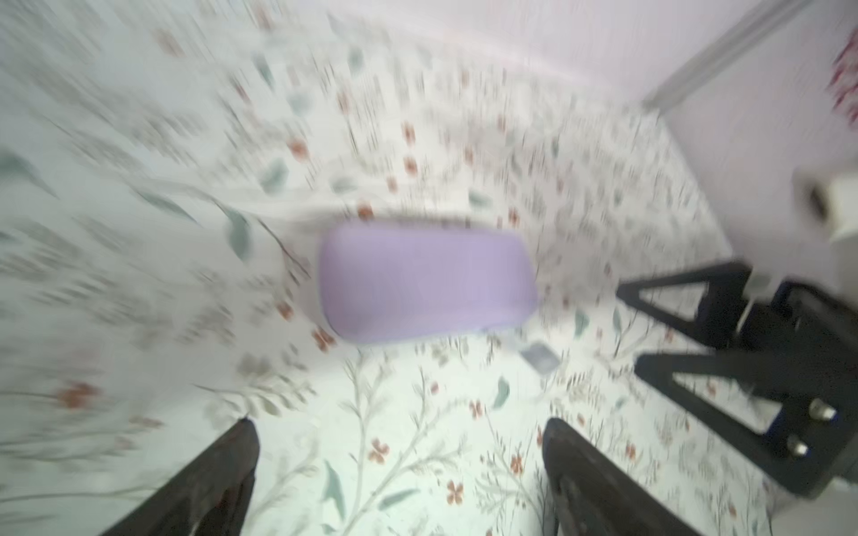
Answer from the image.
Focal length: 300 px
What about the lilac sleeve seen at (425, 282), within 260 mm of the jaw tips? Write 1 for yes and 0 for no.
1
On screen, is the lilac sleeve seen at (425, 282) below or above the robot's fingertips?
above
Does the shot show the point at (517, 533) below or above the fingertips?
below
